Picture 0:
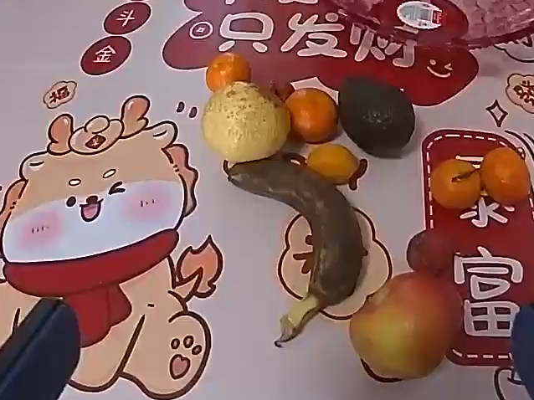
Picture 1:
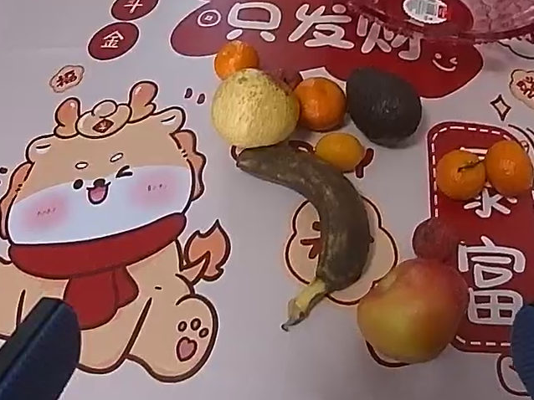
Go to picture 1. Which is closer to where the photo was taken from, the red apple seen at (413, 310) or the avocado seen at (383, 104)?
The red apple is closer to the camera.

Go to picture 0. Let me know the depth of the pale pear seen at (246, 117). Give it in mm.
Looks like 368mm.

